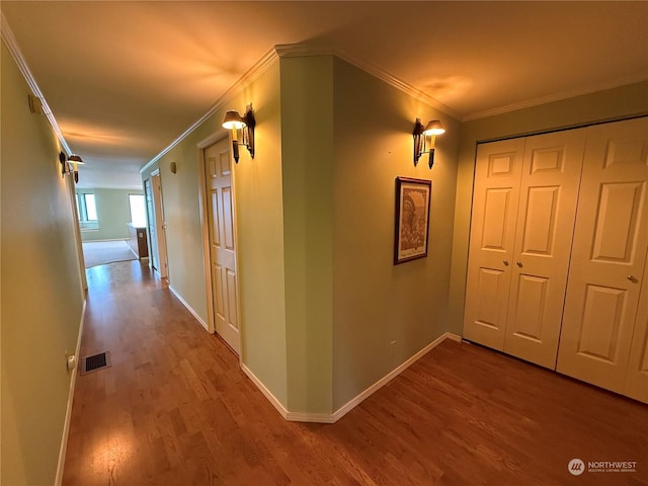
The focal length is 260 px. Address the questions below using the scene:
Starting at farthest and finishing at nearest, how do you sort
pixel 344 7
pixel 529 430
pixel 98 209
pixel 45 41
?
1. pixel 98 209
2. pixel 529 430
3. pixel 45 41
4. pixel 344 7

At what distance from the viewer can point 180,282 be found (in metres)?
3.89

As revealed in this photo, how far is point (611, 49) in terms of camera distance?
58.7 inches

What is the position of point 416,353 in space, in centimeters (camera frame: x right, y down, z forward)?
(88, 105, 249)

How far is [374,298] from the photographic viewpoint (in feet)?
6.46

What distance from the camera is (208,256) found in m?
2.87

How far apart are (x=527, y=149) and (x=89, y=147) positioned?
543cm

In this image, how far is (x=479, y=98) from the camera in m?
2.17

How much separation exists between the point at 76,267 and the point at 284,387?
127 inches

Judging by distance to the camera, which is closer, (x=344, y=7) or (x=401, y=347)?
(x=344, y=7)

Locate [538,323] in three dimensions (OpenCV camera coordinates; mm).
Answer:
(1907, 717, 2344)

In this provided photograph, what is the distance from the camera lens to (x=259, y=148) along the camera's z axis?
1.80 metres

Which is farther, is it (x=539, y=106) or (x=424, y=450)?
(x=539, y=106)

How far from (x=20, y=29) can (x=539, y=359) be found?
418 centimetres

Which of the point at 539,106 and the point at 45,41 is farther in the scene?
the point at 539,106

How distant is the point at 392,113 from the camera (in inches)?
74.0

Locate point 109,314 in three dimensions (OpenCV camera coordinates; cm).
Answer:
(-288, 96, 354)

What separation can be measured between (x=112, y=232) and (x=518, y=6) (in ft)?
43.8

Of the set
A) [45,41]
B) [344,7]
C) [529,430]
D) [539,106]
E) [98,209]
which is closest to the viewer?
[344,7]

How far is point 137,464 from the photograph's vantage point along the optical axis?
4.96 ft

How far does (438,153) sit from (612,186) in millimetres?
1239

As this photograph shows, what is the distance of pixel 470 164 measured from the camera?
8.54 feet

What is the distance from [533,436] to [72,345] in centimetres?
359
